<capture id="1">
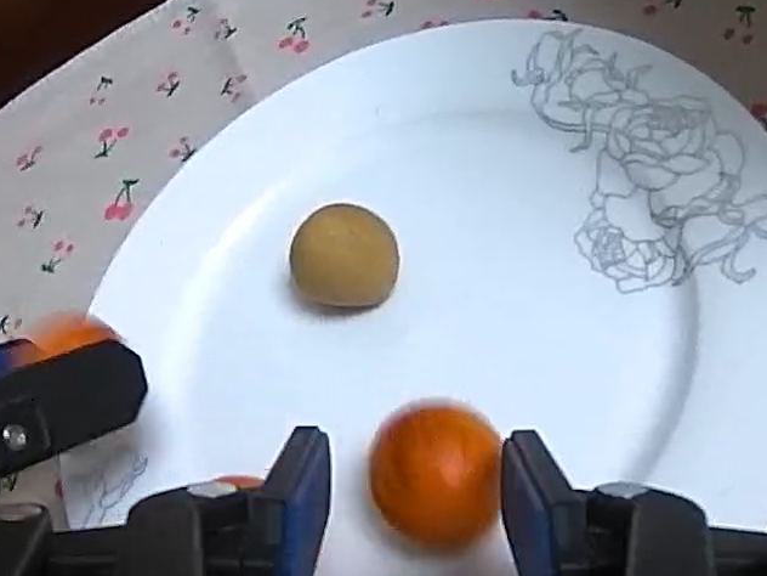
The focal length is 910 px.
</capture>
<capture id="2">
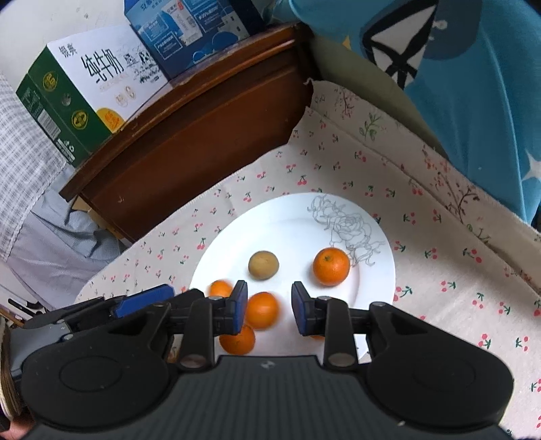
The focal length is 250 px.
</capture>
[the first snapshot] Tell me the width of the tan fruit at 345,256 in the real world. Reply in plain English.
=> A grasp on the tan fruit at 345,256 requires a jaw opening of about 3 centimeters.
